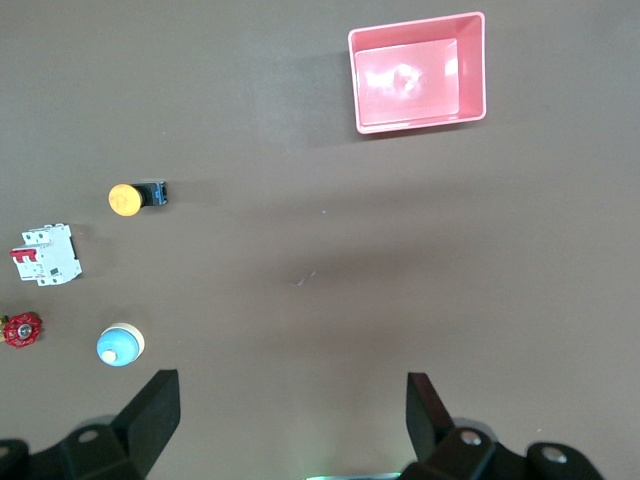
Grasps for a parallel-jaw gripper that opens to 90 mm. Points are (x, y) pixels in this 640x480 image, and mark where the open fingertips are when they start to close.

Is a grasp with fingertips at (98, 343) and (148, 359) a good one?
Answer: Yes

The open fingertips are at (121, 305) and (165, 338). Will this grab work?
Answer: No

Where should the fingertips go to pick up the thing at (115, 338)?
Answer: [[103, 324], [144, 359]]

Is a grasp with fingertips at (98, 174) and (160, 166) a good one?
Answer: No

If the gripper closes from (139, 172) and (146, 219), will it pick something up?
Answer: Yes

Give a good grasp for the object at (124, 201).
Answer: [[127, 173], [145, 218]]

